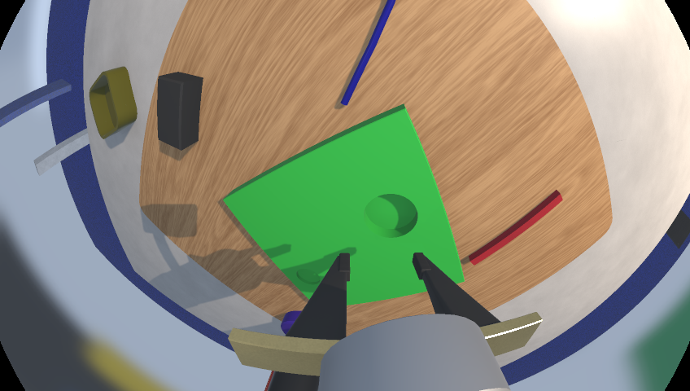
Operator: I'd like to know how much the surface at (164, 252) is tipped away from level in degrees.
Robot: 0
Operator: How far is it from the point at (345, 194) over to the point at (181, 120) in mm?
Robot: 136
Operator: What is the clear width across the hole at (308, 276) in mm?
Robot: 24
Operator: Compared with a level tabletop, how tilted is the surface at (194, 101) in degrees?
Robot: 90
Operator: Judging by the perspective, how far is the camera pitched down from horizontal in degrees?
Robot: 56
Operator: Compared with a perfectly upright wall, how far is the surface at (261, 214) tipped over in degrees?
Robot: 90
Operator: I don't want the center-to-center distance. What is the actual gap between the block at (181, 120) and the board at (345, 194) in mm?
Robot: 55
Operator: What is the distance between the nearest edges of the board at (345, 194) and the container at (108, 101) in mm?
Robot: 152
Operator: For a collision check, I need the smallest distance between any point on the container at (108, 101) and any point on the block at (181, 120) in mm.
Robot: 75
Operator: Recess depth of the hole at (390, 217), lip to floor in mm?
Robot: 10
